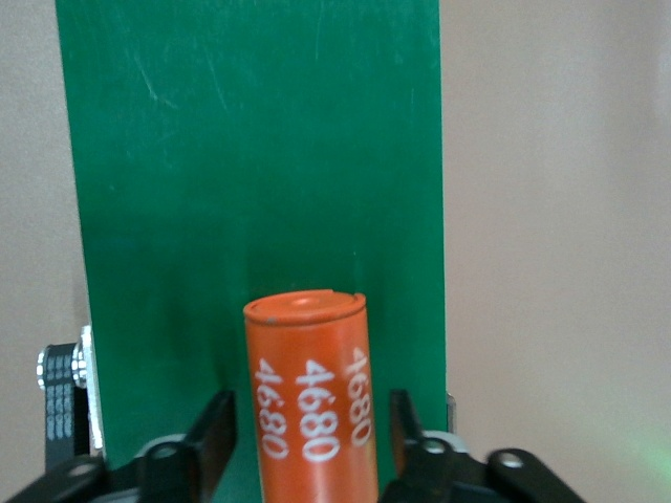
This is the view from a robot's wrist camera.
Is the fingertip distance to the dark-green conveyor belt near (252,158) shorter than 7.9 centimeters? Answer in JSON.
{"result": false}
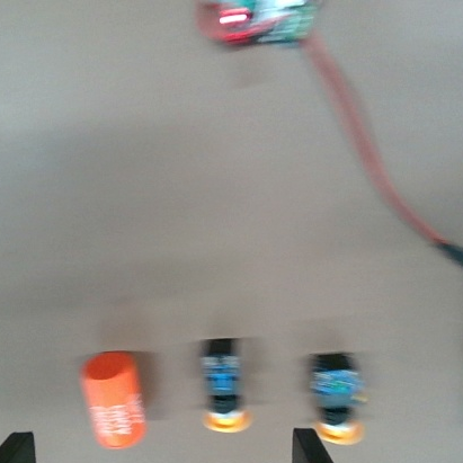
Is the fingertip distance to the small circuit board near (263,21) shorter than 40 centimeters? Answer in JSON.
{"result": true}
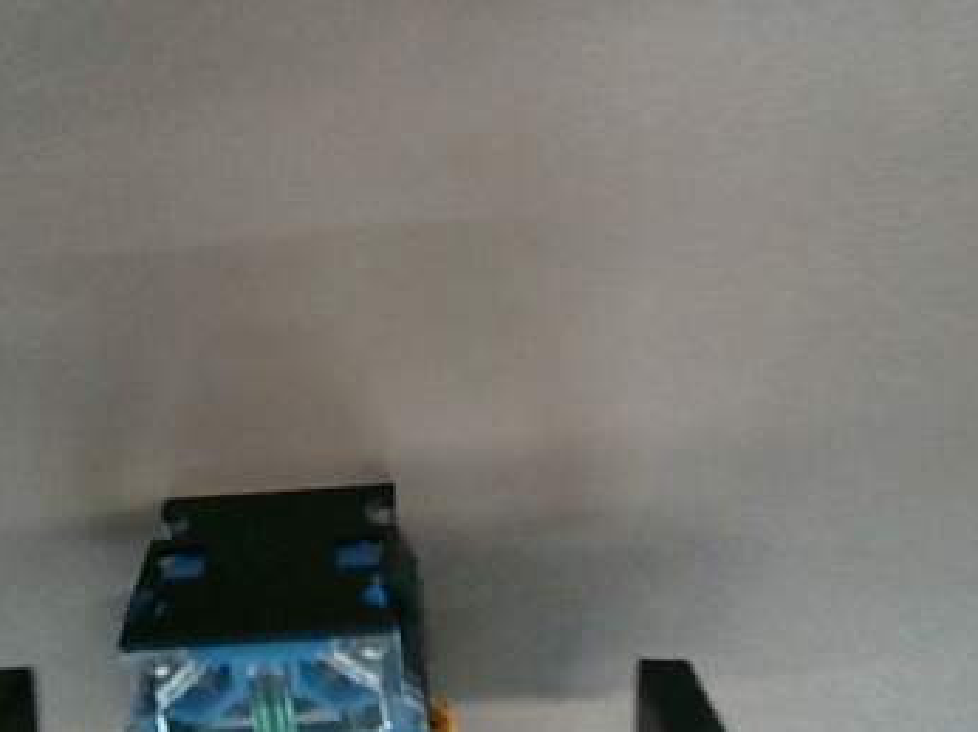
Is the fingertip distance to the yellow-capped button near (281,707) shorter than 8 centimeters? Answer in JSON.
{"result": true}
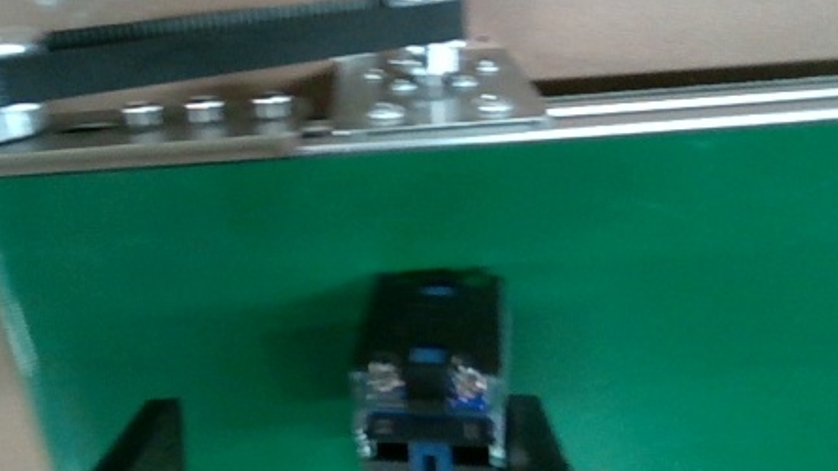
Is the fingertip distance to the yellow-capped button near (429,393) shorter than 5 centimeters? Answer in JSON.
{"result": true}
